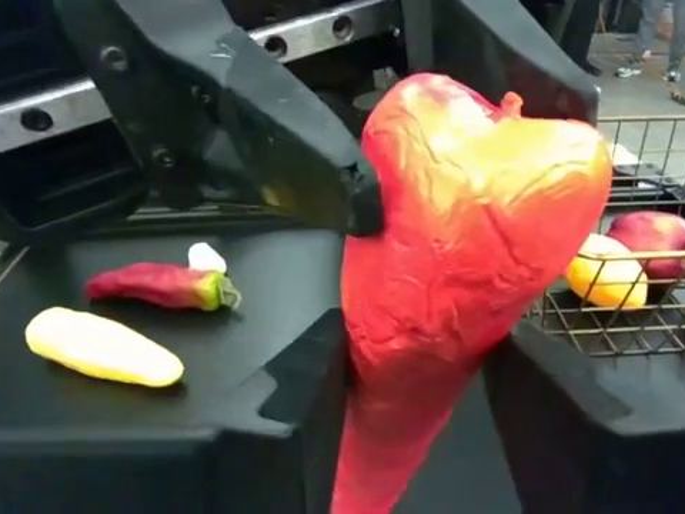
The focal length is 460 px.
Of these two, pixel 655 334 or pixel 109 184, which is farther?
pixel 655 334

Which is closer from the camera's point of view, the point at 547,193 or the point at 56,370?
the point at 547,193

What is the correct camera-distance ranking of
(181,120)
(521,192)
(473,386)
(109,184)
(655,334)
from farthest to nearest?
1. (655,334)
2. (473,386)
3. (109,184)
4. (181,120)
5. (521,192)

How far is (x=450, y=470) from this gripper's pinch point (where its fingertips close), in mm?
214

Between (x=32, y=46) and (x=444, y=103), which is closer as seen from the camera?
(x=444, y=103)

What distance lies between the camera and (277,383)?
71mm

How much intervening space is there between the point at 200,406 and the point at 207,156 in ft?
0.856

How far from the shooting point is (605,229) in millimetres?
483

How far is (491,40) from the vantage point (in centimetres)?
9.0

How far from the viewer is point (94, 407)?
336 millimetres

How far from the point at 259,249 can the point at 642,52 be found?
456.7 cm

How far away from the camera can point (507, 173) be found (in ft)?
0.214

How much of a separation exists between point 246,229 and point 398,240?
452 mm

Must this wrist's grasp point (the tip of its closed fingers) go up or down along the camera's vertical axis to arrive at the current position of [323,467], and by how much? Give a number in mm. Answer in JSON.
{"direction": "down", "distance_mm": 17}

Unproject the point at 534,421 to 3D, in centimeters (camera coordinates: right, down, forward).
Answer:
(3.2, 2.7, 7.5)

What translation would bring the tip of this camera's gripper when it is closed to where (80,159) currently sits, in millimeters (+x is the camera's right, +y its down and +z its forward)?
(-91, -44, 24)

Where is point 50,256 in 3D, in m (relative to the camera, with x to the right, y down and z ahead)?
(-0.288, -0.001, 0.483)

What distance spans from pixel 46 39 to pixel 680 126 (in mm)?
3394

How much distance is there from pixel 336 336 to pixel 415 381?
1.8 centimetres

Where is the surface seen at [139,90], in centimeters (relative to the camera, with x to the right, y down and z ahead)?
(-4.4, -3.6, 10.4)

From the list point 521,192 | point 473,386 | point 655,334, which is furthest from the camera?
point 655,334

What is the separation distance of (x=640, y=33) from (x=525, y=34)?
4.892m

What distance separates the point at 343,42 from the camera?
0.131 metres

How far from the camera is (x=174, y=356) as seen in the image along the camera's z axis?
34.8 cm

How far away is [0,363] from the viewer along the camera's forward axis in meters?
0.372

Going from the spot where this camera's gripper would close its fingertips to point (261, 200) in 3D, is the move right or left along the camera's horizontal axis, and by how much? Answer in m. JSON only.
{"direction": "left", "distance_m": 0.037}

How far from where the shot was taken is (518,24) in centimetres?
8.7
